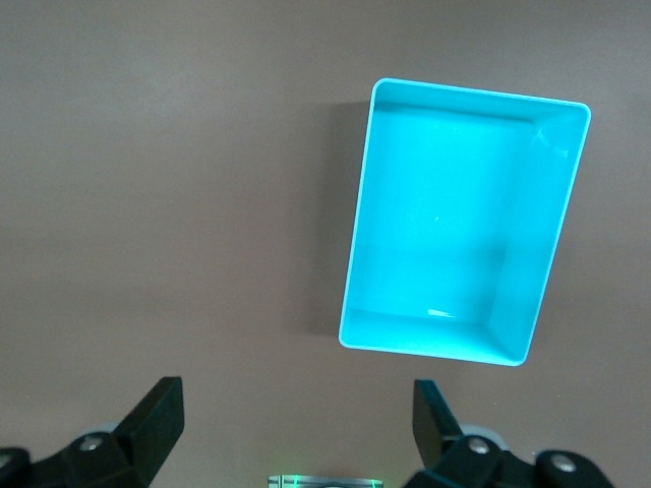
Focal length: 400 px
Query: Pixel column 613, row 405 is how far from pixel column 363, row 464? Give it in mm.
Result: 410
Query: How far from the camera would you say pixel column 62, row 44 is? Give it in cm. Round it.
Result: 50
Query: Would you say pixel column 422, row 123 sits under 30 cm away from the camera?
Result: no
